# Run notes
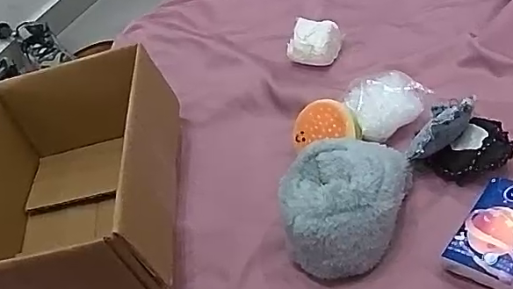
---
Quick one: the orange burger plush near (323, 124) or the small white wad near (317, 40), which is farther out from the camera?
The small white wad.
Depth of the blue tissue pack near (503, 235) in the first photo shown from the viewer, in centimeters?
39.0 centimeters.
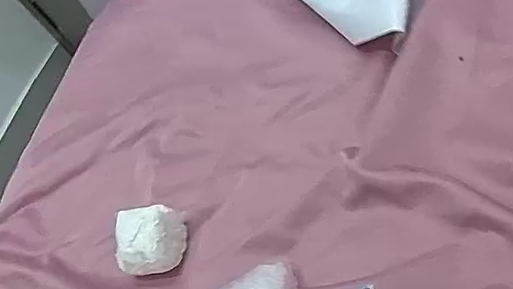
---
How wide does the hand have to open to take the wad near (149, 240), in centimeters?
4.7 centimeters.
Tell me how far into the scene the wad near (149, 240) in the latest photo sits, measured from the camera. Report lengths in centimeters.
38.7 centimeters.
